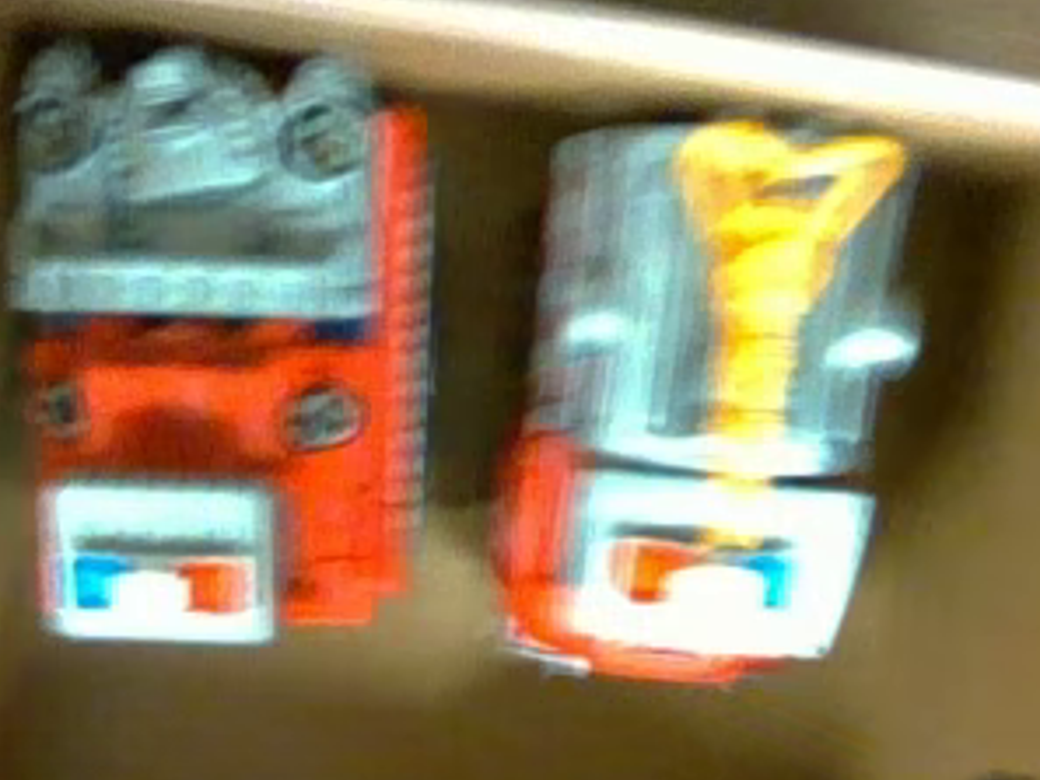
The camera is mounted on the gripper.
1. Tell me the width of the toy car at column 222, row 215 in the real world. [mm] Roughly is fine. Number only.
65
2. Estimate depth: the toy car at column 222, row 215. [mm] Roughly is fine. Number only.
174
